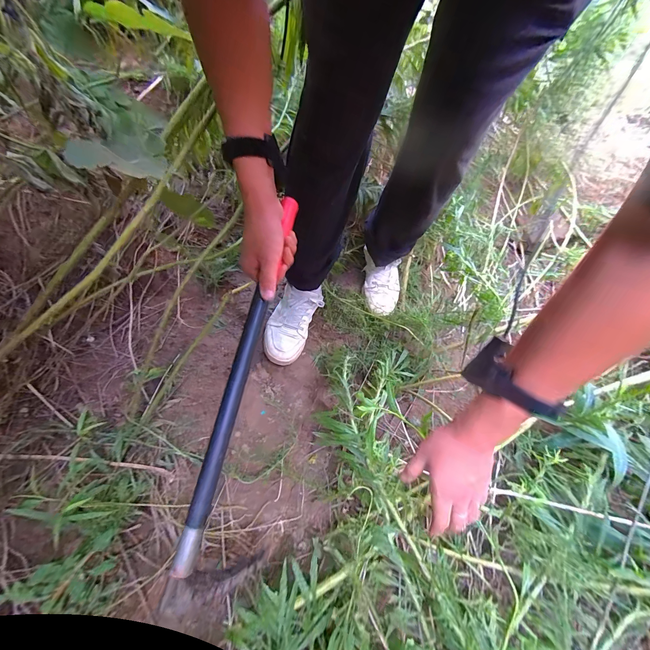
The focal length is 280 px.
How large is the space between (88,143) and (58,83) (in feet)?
0.232

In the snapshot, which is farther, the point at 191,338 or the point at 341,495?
the point at 191,338

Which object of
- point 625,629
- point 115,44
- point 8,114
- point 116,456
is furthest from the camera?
point 115,44

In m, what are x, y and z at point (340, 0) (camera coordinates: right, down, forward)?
(0.019, -0.401, 0.350)

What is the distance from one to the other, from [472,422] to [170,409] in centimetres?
62.0

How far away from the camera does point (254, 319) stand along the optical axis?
40.3cm

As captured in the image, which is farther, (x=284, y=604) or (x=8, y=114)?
(x=8, y=114)

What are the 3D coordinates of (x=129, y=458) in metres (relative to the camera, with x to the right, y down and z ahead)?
(-0.417, 0.284, 0.603)

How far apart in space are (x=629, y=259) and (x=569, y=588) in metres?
0.447

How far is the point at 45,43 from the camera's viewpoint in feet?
1.286

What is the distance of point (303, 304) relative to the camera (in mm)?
729

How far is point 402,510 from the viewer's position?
446 millimetres

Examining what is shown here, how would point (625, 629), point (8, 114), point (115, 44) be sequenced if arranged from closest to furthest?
point (625, 629) < point (8, 114) < point (115, 44)

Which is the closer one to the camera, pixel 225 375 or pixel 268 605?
pixel 268 605

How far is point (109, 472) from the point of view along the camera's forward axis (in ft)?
1.907

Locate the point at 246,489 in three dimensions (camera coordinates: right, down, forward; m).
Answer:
(-0.165, 0.347, 0.596)

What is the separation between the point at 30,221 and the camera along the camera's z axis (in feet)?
2.891

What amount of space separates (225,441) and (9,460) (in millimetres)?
572

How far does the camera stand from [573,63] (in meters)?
0.690

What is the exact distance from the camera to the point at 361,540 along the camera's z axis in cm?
41.7

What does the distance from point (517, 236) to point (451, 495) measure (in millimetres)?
840

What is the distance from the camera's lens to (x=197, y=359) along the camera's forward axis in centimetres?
71.5

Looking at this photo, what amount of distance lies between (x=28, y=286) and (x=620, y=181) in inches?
81.25
